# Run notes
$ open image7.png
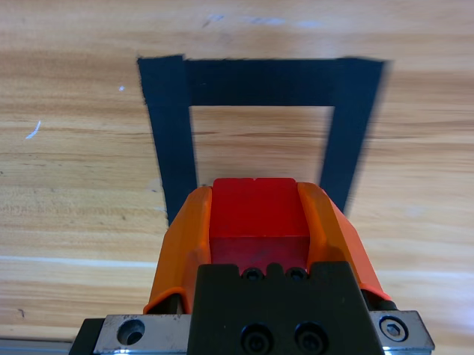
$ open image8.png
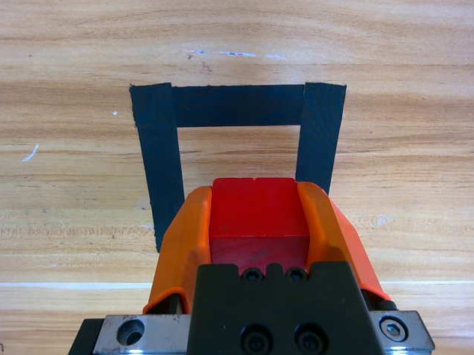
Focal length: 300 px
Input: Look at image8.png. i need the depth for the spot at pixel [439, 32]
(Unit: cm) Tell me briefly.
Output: Approximately 12.9 cm.
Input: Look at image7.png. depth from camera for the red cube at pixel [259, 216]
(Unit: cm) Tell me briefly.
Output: Looks like 11.9 cm.
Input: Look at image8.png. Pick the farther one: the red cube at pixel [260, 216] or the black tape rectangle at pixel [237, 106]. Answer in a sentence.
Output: That's the black tape rectangle.
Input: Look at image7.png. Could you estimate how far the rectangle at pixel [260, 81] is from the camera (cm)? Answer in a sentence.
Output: It's about 12.5 cm away.
